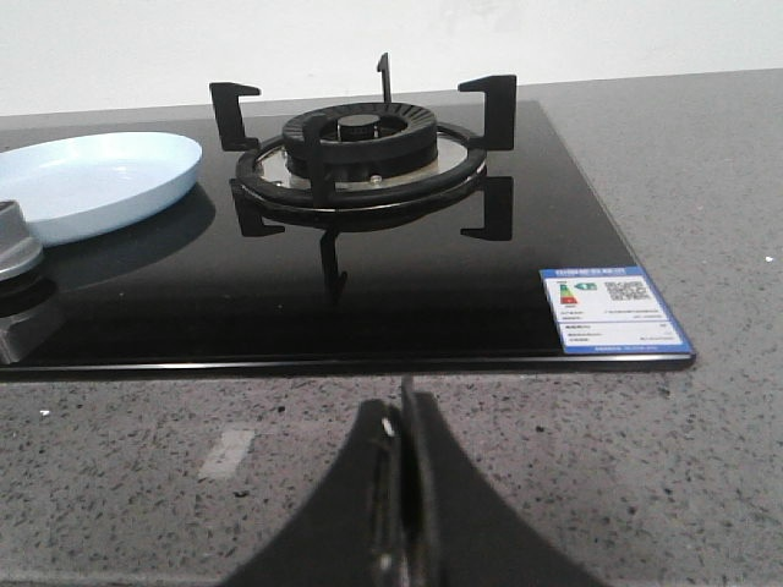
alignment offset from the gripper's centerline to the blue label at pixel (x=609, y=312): right by 89 millimetres / down by 30 millimetres
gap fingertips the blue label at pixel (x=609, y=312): 163 millimetres
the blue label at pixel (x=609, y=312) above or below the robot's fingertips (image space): above
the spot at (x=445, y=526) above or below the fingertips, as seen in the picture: below
